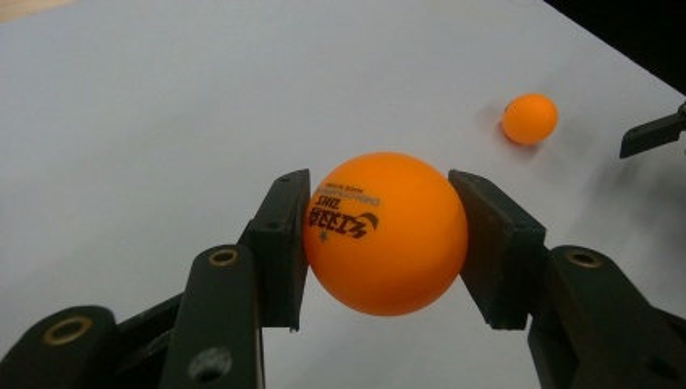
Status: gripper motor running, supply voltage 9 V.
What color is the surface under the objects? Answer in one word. White
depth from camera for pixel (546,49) 373 mm
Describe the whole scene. A black gripper is holding an orange ball with dark printed writing on it, above a plain pale surface. A second orange ball sits on the surface farther back to the right. Part of another dark object shows at the right edge, and the top right corner is black.
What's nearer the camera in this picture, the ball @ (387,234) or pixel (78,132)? the ball @ (387,234)
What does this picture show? A black gripper holds an orange ping-pong ball over a pale surface, with another orange ball lying behind it.
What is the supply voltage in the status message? 9 V
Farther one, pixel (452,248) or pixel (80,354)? pixel (452,248)
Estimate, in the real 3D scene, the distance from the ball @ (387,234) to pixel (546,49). 395 mm
